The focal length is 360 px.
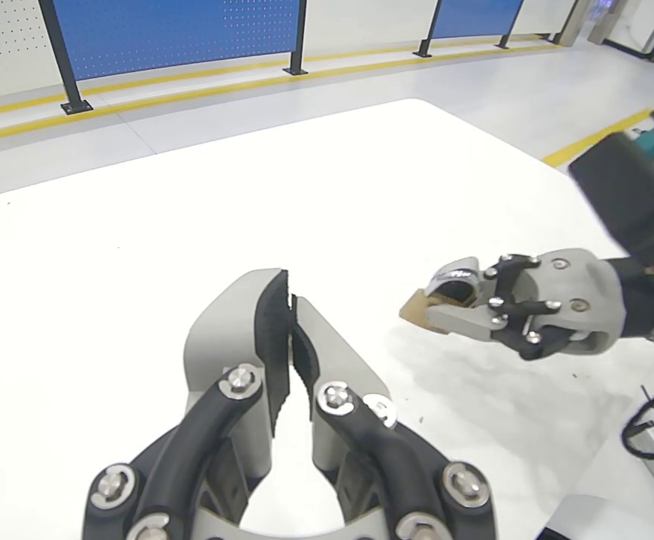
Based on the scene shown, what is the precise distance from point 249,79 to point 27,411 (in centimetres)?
250.9

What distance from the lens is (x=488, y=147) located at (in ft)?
2.23

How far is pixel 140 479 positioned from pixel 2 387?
289mm

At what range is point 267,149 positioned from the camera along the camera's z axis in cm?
55.9

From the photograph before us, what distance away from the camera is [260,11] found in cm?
223.5

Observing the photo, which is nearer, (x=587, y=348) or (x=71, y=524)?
(x=71, y=524)

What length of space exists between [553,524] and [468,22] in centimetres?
426.9

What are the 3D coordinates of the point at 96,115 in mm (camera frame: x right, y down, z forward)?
(-1171, -792, 1783)

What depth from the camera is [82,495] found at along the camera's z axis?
21.0 centimetres

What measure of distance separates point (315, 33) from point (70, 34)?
157.2cm

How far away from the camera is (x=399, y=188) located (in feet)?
1.76

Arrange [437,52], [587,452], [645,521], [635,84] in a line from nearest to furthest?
[587,452], [645,521], [437,52], [635,84]

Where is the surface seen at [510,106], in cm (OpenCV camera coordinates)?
(134.4, -119.8, 277.6)

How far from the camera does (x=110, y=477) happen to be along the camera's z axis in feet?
0.22

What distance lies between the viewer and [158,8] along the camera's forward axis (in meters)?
1.86

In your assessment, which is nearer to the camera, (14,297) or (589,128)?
(14,297)

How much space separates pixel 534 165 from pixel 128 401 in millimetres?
706

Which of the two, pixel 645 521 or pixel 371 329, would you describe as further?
pixel 645 521

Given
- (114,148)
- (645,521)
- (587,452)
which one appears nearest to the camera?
(587,452)

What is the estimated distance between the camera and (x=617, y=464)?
90.6 cm

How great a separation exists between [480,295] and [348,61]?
3041mm

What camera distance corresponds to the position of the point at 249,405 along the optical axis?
0.265ft

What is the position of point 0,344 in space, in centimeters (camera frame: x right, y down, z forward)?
(-28.0, 6.2, 27.5)
